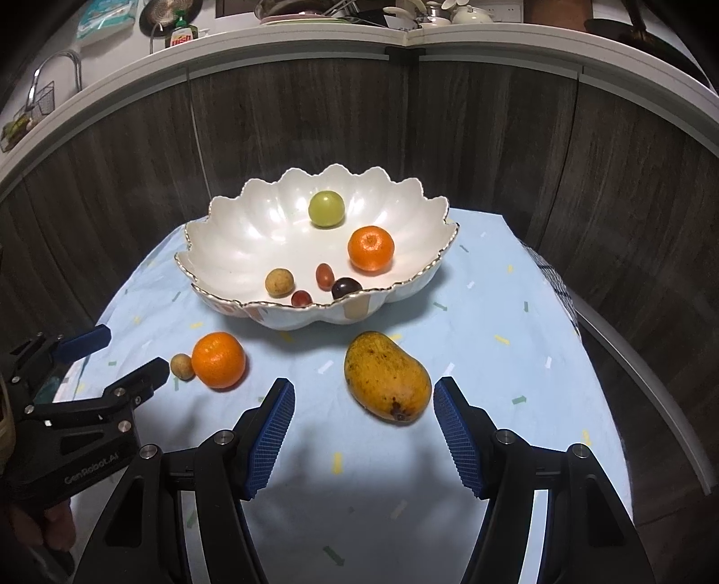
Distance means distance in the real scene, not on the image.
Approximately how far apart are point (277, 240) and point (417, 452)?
0.935 feet

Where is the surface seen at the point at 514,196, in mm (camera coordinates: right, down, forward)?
(244, -183, 375)

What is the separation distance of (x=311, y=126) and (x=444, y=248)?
1.338 feet

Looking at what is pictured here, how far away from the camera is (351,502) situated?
138mm

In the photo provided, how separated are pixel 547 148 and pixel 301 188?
1.185 ft

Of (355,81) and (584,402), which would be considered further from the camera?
(355,81)

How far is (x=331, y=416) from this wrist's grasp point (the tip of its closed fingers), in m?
0.068

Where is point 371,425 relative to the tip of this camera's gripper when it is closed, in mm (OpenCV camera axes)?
(4, 42, 47)

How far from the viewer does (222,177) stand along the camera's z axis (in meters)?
0.424

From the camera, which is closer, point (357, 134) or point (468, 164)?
point (468, 164)

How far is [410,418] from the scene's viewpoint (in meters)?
0.161

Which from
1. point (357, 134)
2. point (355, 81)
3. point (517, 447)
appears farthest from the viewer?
point (357, 134)

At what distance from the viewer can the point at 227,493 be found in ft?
0.169

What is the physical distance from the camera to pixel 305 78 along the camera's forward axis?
366 millimetres

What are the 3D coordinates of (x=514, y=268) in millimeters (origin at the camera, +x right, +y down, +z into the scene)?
(177, -48, 289)

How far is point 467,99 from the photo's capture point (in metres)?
0.354

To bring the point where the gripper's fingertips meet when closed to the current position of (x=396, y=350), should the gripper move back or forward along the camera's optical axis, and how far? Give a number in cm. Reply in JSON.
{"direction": "forward", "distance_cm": 5.8}

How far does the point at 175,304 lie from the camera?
0.256m

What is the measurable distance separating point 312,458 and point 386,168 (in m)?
0.607

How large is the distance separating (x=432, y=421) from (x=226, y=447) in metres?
0.144

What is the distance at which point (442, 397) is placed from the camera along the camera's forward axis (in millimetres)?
105

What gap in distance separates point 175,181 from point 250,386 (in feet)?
1.390

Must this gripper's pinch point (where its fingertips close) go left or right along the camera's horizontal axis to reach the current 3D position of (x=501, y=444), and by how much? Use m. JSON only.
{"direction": "right", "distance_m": 0.041}

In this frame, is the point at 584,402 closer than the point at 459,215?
Yes

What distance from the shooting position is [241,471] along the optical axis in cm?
6.3

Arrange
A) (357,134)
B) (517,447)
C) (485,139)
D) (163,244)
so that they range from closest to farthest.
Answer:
(517,447) < (163,244) < (485,139) < (357,134)

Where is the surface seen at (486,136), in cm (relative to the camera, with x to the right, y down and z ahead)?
(20.6, -29.0, 36.4)
